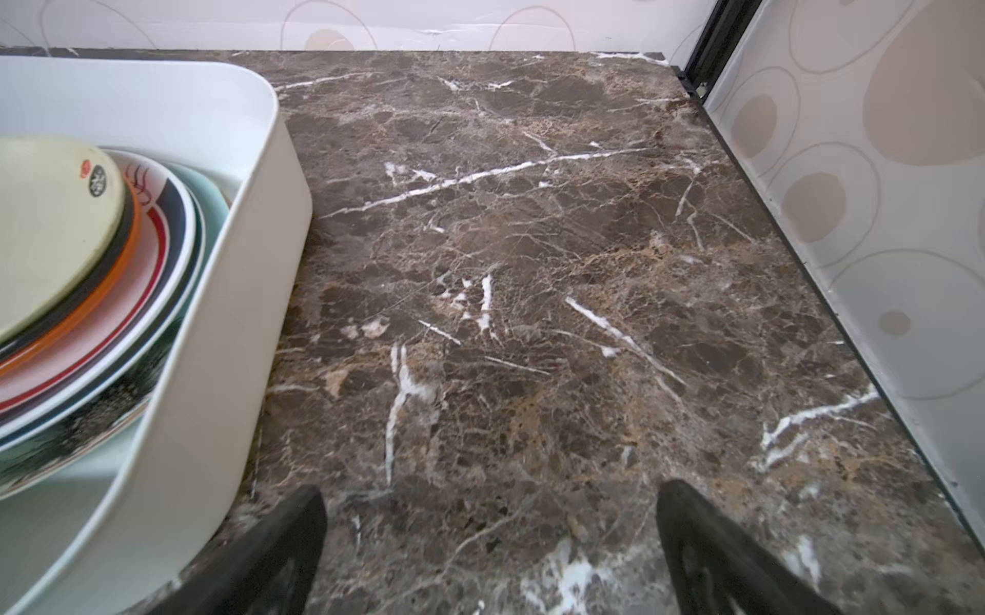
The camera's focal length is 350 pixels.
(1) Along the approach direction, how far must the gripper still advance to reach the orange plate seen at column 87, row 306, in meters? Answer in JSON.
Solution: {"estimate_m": 0.089}
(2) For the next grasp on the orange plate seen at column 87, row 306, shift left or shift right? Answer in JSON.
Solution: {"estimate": "left"}
